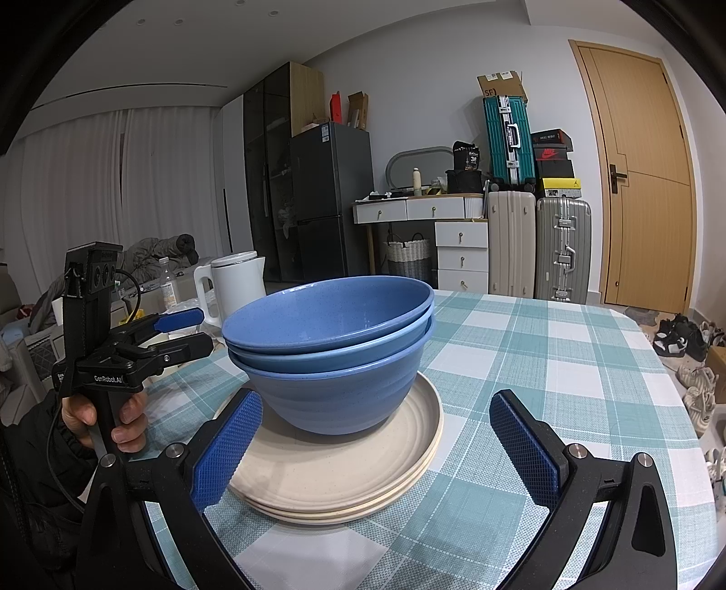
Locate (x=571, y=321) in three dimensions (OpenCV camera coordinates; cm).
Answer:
(39.4, 2.1, 45.9)

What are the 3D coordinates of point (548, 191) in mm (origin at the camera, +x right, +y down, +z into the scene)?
(1159, -804, 1472)

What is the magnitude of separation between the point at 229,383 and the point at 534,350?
0.473 metres

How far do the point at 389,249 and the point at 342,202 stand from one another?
1.981 ft

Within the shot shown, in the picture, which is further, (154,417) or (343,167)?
(343,167)

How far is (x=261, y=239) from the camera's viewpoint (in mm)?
3048

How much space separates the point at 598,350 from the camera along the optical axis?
1.126ft

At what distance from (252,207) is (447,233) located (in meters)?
2.404

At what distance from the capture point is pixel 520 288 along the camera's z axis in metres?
1.724

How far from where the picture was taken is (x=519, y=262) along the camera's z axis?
1.669 meters

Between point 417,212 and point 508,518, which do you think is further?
point 417,212

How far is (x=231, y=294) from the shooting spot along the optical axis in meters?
0.687

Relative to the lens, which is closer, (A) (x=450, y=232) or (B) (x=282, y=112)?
(A) (x=450, y=232)

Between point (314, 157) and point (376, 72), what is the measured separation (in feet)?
3.936

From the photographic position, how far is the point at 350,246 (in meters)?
2.387

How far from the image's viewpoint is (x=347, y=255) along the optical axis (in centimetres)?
238.4

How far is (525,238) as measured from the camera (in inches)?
62.69

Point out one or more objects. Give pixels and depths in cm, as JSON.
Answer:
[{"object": "bowls", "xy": [331, 354], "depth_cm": 15.7}]
